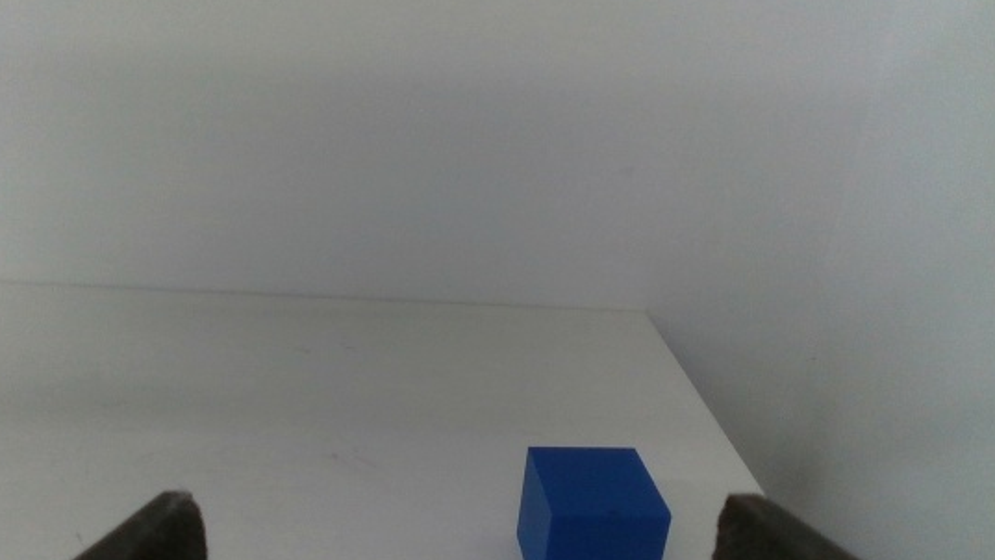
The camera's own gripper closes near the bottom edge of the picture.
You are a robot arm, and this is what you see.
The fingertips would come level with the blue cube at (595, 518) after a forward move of 18.7 centimetres.
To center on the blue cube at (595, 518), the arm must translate right.
